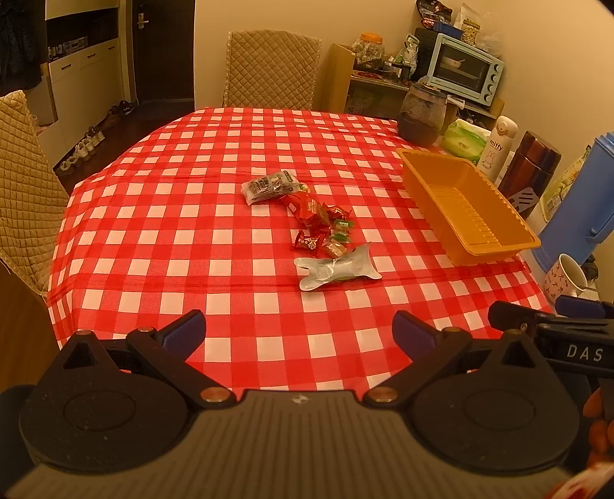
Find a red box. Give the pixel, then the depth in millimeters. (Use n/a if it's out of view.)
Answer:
n/a
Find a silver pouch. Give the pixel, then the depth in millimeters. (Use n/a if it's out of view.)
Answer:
column 338, row 269, 344 millimetres
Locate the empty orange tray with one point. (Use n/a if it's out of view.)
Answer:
column 466, row 204
